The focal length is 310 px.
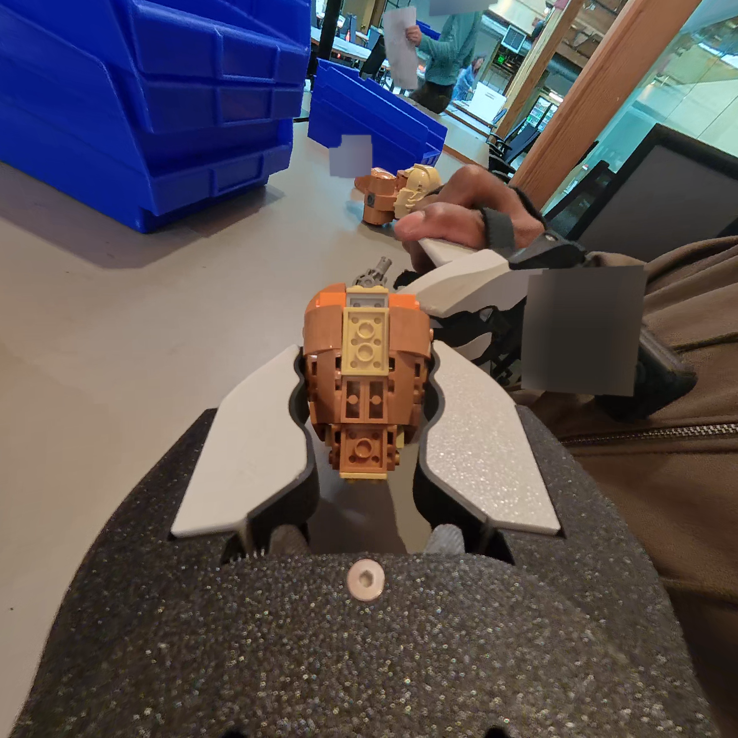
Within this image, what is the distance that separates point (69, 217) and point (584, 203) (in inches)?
66.18

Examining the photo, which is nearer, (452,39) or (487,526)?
(487,526)

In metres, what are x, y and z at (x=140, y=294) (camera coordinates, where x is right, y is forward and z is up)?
(-0.148, 0.201, 0.048)

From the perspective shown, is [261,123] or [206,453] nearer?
[206,453]

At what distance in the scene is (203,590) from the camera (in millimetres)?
49

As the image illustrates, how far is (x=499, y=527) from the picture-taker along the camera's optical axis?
61mm

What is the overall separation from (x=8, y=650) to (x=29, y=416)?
86 mm

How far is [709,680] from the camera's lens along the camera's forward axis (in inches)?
4.67

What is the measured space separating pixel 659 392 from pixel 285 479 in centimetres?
20.0

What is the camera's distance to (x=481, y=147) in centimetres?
199.8

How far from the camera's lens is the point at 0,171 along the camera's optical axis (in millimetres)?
222

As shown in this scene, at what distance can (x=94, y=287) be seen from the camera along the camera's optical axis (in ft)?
0.625

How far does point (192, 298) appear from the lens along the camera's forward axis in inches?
8.48

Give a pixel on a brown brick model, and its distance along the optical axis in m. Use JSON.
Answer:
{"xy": [365, 383], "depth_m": 0.105}

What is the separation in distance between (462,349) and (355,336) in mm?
97

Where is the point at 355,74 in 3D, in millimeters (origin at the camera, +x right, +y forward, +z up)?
(-34, 776, 737)

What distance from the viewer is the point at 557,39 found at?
401.5 centimetres

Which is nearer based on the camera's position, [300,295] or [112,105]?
[112,105]
